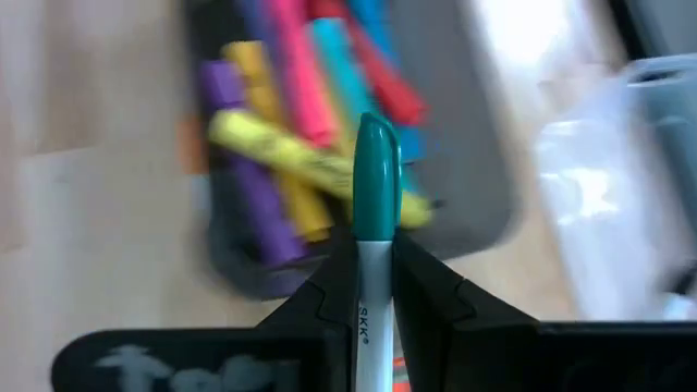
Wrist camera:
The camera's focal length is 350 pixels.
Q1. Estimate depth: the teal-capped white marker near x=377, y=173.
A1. roughly 4 inches

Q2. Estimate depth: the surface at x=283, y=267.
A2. roughly 8 inches

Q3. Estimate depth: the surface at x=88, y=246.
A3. roughly 7 inches

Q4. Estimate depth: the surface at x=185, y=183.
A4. roughly 8 inches

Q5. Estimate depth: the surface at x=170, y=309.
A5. roughly 8 inches

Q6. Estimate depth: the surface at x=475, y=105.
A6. roughly 10 inches

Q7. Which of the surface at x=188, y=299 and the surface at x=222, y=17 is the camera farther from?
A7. the surface at x=222, y=17

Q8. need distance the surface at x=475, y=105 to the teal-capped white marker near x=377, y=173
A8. roughly 8 inches

